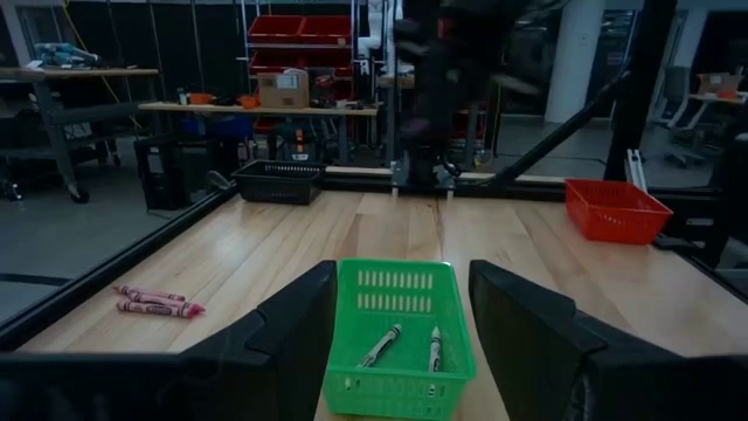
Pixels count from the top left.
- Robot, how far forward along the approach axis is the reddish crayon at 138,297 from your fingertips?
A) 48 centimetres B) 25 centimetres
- B)
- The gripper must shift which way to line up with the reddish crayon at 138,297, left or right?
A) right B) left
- B)
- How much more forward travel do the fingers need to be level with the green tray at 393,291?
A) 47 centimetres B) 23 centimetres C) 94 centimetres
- B)
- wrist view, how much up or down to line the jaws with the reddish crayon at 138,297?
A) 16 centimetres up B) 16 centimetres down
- B)
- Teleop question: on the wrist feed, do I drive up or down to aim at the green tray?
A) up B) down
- B)
